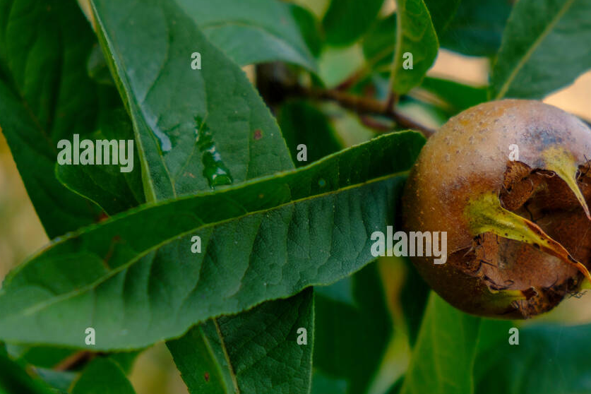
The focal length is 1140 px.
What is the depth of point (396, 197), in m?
0.220
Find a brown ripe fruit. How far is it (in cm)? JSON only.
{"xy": [512, 208], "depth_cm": 20.9}
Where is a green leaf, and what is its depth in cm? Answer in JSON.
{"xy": [224, 166], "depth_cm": 20.8}
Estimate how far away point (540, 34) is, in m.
0.258
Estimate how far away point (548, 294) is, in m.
0.218
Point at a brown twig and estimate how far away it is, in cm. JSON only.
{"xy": [363, 108], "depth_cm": 27.6}
